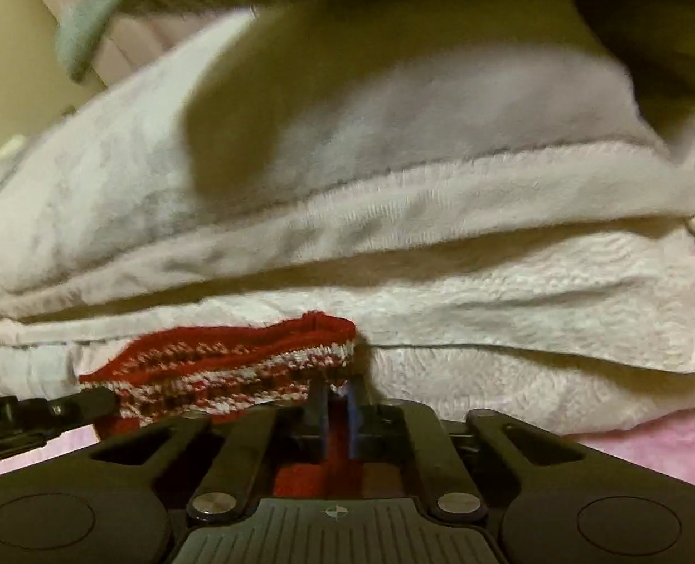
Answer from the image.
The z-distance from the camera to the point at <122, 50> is 1.284 m.
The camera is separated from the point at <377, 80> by 0.133 m.
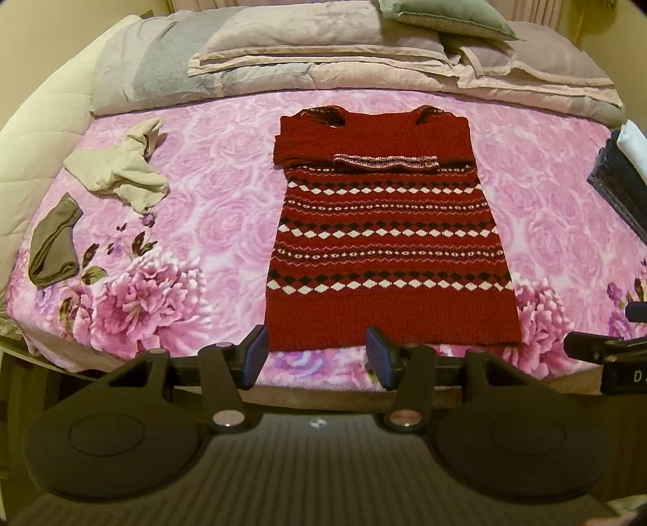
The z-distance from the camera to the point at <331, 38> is 0.657 m.
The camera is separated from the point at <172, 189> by 0.616 m.
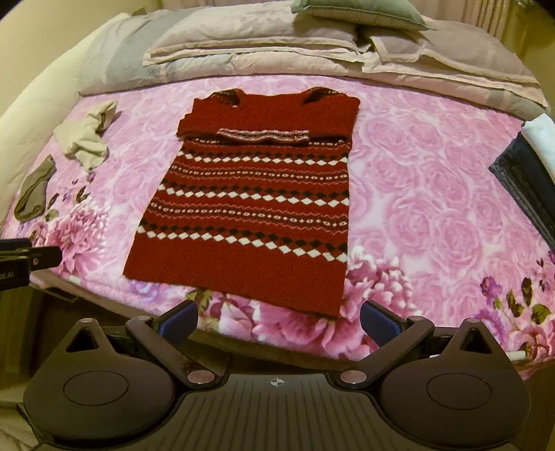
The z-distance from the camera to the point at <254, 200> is 0.485 m.
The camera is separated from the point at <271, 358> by 0.390 m.
